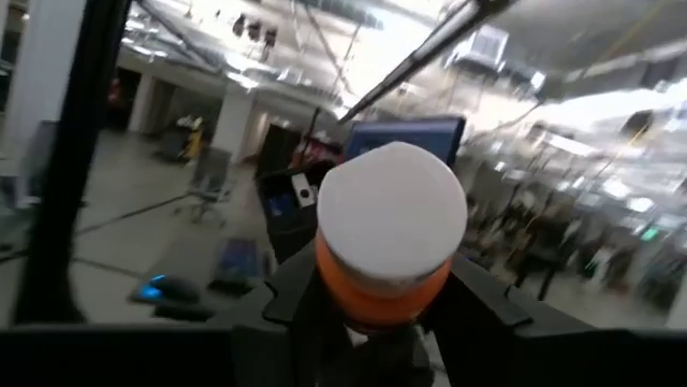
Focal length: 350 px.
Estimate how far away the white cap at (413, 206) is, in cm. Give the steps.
Physical span: about 2.8 cm
Endpoints: (328, 245), (460, 185)
Apparent span = sqrt((460 - 328)^2 + (245 - 185)^2) = 145 px
Distance from the camera = focal length * physical span / apparent span = 350 * 2.8 / 145 = 6.8 cm
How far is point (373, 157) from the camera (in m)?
0.071
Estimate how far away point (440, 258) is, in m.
0.063
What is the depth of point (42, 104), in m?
2.742
